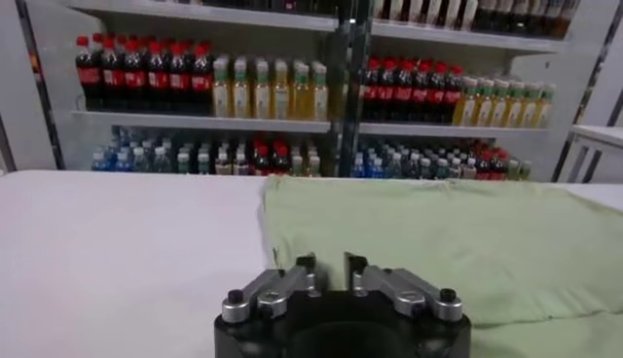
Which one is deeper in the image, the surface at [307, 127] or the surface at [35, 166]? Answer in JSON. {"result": "surface at [35, 166]"}
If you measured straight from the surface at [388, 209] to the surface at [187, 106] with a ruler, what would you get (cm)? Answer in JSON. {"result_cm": 94.8}
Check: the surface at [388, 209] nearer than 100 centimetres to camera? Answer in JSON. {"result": true}
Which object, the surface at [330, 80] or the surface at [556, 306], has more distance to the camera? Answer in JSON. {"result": "surface at [330, 80]"}
